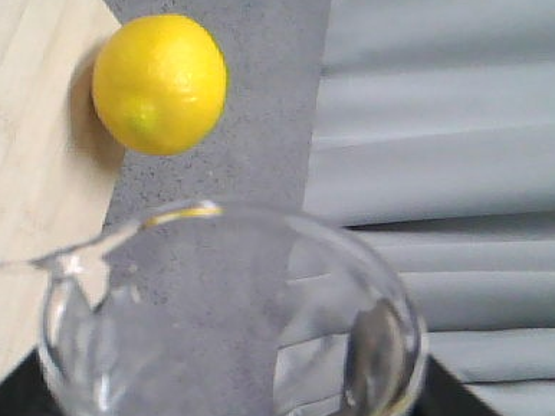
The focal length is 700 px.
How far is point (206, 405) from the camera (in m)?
0.123
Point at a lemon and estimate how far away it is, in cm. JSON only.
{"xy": [161, 68], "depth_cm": 31.8}
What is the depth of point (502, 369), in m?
0.539
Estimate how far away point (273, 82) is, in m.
0.644
